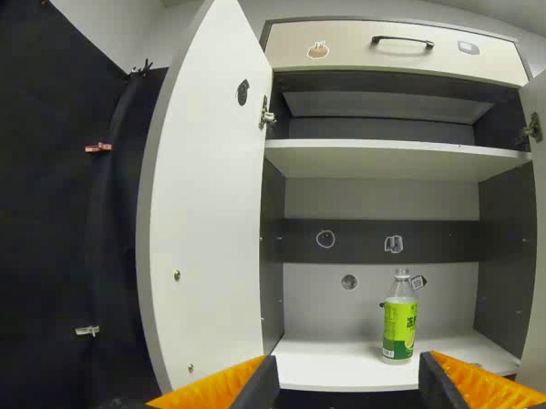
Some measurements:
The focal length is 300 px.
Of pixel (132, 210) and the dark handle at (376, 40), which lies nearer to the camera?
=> the dark handle at (376, 40)
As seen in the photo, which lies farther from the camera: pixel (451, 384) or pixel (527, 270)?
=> pixel (527, 270)
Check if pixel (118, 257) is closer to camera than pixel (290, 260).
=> no
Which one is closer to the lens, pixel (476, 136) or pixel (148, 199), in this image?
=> pixel (148, 199)
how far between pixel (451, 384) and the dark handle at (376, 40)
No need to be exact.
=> roughly 60 centimetres
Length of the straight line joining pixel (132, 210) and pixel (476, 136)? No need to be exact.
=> roughly 111 centimetres
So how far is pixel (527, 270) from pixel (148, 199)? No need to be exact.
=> roughly 59 centimetres
